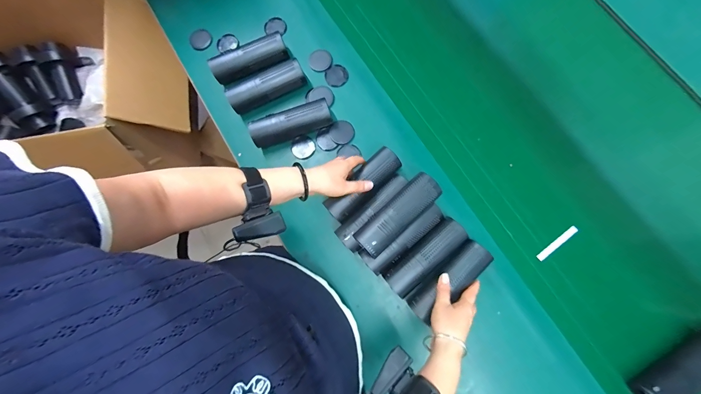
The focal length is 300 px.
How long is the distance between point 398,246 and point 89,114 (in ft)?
3.258

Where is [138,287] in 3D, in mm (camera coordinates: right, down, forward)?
(-129, 55, 181)

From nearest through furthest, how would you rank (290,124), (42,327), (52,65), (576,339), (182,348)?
(42,327) < (182,348) < (290,124) < (576,339) < (52,65)

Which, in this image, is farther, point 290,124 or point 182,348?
point 290,124

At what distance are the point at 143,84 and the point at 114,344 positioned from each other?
74.3cm

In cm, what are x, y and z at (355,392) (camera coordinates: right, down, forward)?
(0.8, 29.2, 44.1)

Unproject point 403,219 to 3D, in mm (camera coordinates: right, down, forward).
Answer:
(89, 37, 496)

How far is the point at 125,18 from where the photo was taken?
0.689 metres

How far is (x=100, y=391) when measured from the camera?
149 millimetres

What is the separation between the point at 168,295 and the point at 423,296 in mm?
419

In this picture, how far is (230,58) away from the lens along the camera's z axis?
0.624 meters

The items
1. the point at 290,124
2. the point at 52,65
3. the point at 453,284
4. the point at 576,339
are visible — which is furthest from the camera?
the point at 52,65

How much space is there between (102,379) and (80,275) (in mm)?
57

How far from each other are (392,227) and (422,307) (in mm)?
144

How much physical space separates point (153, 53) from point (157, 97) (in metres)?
0.115

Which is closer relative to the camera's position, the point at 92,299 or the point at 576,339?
the point at 92,299

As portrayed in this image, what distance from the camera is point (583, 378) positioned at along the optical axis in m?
0.500

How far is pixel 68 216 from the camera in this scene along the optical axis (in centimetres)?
21.0

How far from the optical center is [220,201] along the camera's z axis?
1.256 ft

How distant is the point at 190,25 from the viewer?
0.724m

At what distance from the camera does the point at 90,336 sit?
15.5 cm

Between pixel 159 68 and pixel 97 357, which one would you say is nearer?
pixel 97 357

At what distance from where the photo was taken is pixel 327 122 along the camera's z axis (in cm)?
61.3
